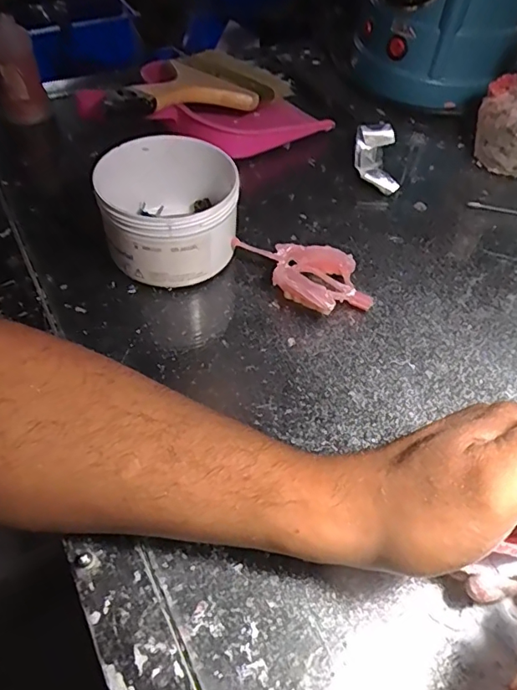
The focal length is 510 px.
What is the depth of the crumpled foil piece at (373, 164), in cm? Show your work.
Endpoints: (380, 123), (386, 196)
Physical span ~ 6.4 cm
Span in the image = sqrt((386 - 380)**2 + (196 - 123)**2) = 73 px
Distance = focal length * physical span / span in the image = 510 * 6.4 / 73 = 44.7 cm
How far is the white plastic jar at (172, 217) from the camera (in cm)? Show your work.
Endpoints: (165, 135), (165, 288)
Physical span ~ 10.4 cm
Span in the image = 288 - 135 = 153 px
Distance = focal length * physical span / span in the image = 510 * 10.4 / 153 = 34.7 cm
